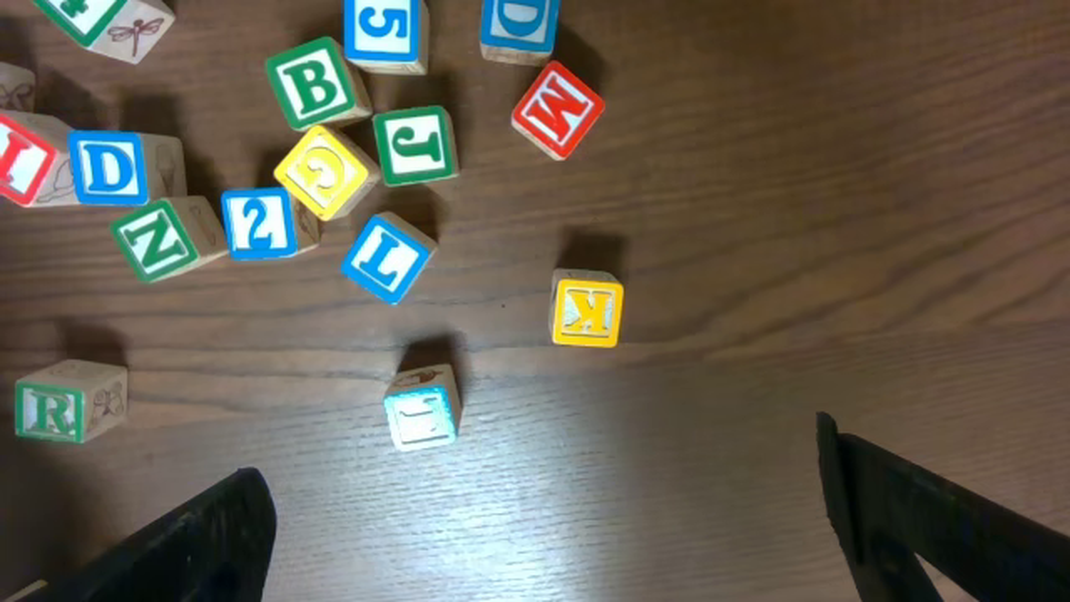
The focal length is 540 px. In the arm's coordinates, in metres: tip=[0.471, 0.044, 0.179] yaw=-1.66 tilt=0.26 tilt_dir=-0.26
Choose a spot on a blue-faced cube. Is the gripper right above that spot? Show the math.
Blue-faced cube: pixel (422, 400)
Spot straight below the gripper: (515, 305)
Offset right in the image ≈ -0.045 m
Offset up in the image ≈ -0.040 m
Image right, in the arm's axes = (cos(yaw), sin(yaw)) = (cos(-1.66), sin(-1.66)) = (-0.089, -0.996)
Image up, in the arm's axes = (-sin(yaw), cos(yaw)) = (0.996, -0.089)
Move = offset right × image right + offset up × image up = -0.045 × (-0.089, -0.996) + (-0.040) × (0.996, -0.089) = (-0.036, 0.048) m
New position = tip + move = (0.471, 0.044) + (-0.036, 0.048) = (0.435, 0.092) m
Length of the move = √((-0.036)² + 0.048²) = 0.060 m
Lined up (within 0.02 m)? 0.060 ≥ 0.02, so no
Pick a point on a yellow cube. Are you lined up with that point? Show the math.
Yellow cube: pixel (328, 174)
Spot straight below the gripper: (515, 305)
Offset right in the image ≈ -0.080 m
Offset up in the image ≈ 0.063 m
Image right, in the arm's axes = (cos(yaw), sin(yaw)) = (cos(-1.66), sin(-1.66)) = (-0.089, -0.996)
Image up, in the arm's axes = (-sin(yaw), cos(yaw)) = (0.996, -0.089)
Move = offset right × image right + offset up × image up = -0.080 × (-0.089, -0.996) + 0.063 × (0.996, -0.089) = (0.070, 0.074) m
New position = tip + move = (0.471, 0.044) + (0.070, 0.074) = (0.541, 0.118) m
Length of the move = √(0.070² + 0.074²) = 0.102 m
Lined up (within 0.02 m)? 0.102 ≥ 0.02, so no
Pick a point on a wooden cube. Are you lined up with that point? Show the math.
Wooden cube: pixel (72, 400)
Spot straight below the gripper: (515, 305)
Offset right in the image ≈ -0.205 m
Offset up in the image ≈ -0.038 m
Image right, in the arm's axes = (cos(yaw), sin(yaw)) = (cos(-1.66), sin(-1.66)) = (-0.089, -0.996)
Image up, in the arm's axes = (-sin(yaw), cos(yaw)) = (0.996, -0.089)
Move = offset right × image right + offset up × image up = -0.205 × (-0.089, -0.996) + (-0.038) × (0.996, -0.089) = (-0.020, 0.208) m
New position = tip + move = (0.471, 0.044) + (-0.020, 0.208) = (0.451, 0.252) m
Length of the move = √((-0.020)² + 0.208²) = 0.209 m
Lined up (within 0.02 m)? 0.209 ≥ 0.02, so no
